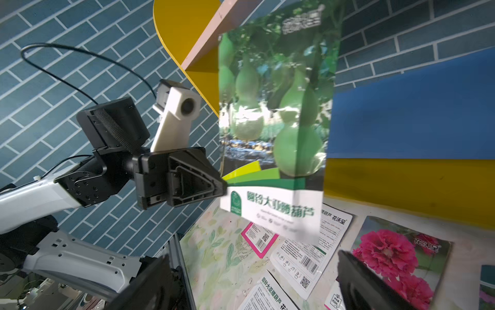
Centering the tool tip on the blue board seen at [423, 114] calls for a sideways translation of 25.0 cm right.
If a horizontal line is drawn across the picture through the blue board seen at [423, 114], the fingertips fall below it.
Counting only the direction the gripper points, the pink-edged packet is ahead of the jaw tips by 27.1 cm.
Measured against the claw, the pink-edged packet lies right.
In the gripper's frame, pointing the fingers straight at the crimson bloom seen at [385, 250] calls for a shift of 22.6 cm right and 16.7 cm down.
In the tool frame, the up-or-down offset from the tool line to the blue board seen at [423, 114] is 3.2 cm up.
